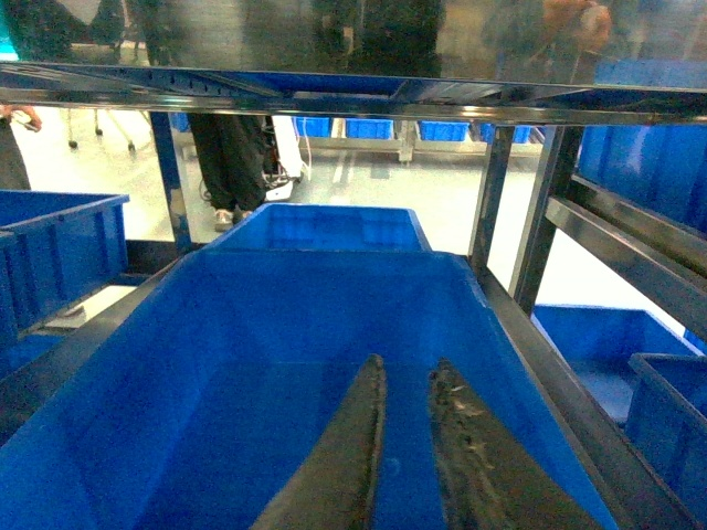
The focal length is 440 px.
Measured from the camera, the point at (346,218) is 1.008 metres away.
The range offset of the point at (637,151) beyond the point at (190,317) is 0.219 metres.
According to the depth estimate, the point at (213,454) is 0.455 metres from the camera.
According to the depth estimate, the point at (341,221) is 1.009 metres from the camera.
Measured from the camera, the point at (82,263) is 0.820 metres away.
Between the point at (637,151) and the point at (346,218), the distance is 0.569 metres.
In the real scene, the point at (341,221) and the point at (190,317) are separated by 0.560 metres, point to point.
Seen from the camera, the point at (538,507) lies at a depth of 0.061 metres.
